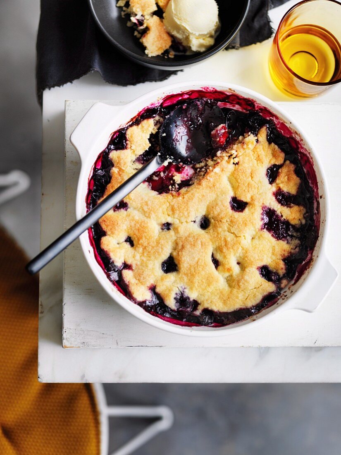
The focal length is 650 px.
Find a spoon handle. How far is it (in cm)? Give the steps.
Pixel: (92, 216)
Opposite edges: (28, 271), (160, 159)
Size in the image = sqrt((160 - 28)**2 + (271 - 159)**2) = 173 px
Real size ~ 16.4 cm
Distance from the camera = focal length * real size / size in the image = 650 * 16.4 / 173 = 61.6 cm
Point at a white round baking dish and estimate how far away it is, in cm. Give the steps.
Pixel: (99, 139)
Opposite edges: (83, 117), (319, 303)
Size in the image = sqrt((319 - 83)**2 + (303 - 117)**2) = 300 px
Real size ~ 30.4 cm
Distance from the camera = focal length * real size / size in the image = 650 * 30.4 / 300 = 65.9 cm
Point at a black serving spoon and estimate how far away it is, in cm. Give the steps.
Pixel: (173, 149)
Opposite edges: (28, 271), (217, 106)
Size in the image = sqrt((217 - 28)**2 + (271 - 106)**2) = 251 px
Real size ~ 26.0 cm
Distance from the camera = focal length * real size / size in the image = 650 * 26.0 / 251 = 67.3 cm
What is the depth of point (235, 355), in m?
0.745
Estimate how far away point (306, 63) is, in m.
0.747
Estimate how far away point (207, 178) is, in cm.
67.2
